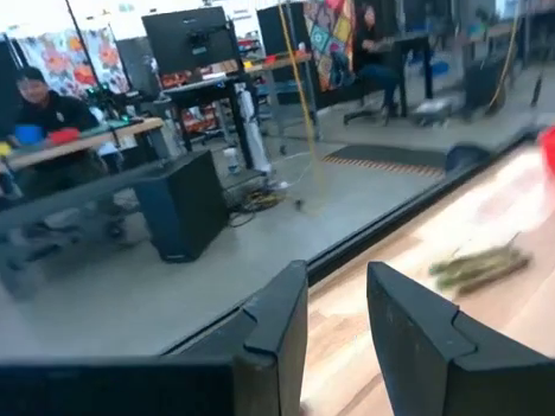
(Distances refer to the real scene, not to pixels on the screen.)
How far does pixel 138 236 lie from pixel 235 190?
818 millimetres

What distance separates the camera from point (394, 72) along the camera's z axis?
4.275 meters

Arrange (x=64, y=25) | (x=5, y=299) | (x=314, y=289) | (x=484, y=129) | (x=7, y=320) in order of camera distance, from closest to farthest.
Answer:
(x=314, y=289), (x=7, y=320), (x=5, y=299), (x=64, y=25), (x=484, y=129)

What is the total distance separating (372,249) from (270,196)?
2.599 meters

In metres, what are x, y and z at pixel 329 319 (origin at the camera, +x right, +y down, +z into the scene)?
(0.049, 0.106, 0.361)

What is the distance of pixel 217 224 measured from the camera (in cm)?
265.1

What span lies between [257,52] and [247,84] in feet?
2.636

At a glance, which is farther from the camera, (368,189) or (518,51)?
(518,51)

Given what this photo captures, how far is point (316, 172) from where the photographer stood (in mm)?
3364

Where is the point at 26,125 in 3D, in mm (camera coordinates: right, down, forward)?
(-1402, -466, 2239)

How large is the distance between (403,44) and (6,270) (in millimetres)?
3904

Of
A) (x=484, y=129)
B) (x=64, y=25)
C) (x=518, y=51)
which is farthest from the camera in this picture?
(x=518, y=51)

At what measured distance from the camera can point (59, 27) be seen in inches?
123.19

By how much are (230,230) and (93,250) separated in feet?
3.449

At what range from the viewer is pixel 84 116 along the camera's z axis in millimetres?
2487

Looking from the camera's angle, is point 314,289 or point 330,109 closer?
point 314,289

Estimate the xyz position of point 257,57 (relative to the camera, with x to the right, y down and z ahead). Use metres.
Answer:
(-0.193, -1.544, 3.963)

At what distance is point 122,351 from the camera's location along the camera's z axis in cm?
169.4

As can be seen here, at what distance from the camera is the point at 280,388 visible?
0.060m

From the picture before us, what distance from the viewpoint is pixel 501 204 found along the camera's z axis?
1.593 feet

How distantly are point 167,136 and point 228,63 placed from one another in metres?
0.729

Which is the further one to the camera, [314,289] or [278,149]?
[278,149]

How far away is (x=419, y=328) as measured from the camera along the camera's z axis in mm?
68
